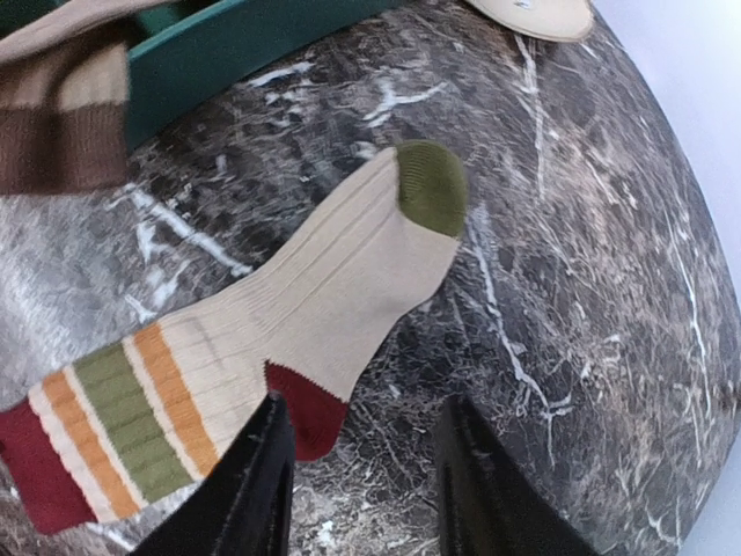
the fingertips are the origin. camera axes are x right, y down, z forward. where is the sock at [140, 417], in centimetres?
(-11.0, 3.9, 8.9)
